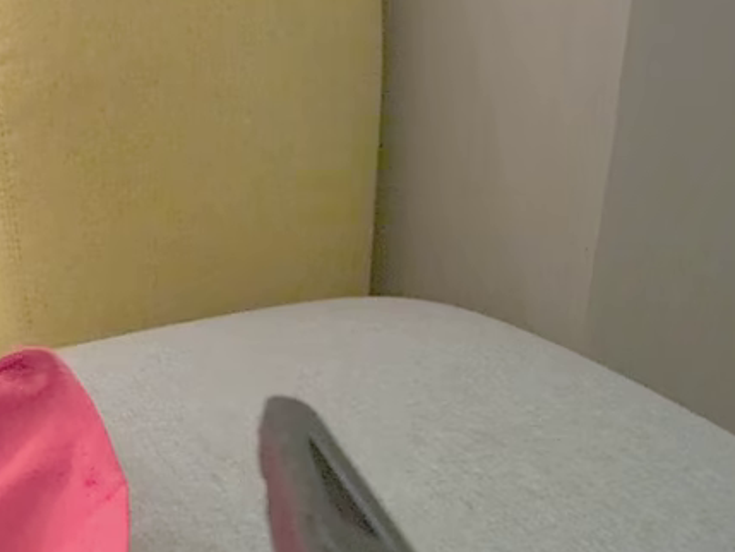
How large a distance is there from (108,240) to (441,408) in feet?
0.881

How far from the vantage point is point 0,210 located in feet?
1.758

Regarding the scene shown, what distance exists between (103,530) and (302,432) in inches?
6.34

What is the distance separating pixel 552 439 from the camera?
1.282ft

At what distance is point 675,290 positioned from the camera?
1.992 feet

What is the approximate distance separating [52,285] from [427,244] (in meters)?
0.280

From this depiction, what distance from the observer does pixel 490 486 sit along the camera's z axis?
351 millimetres

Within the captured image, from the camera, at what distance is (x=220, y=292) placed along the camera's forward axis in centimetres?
62.1

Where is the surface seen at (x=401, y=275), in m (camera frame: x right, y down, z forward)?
(0.023, 0.000, 0.712)

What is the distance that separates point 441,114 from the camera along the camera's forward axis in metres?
0.644

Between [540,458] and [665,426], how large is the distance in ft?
0.247

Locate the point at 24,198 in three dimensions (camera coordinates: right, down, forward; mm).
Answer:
(-220, -55, 531)

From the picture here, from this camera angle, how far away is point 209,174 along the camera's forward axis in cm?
58.7

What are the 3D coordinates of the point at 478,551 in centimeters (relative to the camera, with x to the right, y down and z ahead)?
(3.7, 9.4, 31.0)

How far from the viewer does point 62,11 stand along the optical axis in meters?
0.502

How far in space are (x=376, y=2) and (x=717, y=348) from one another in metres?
0.322

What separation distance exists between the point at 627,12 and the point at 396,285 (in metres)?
0.268

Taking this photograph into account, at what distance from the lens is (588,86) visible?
1.787 feet
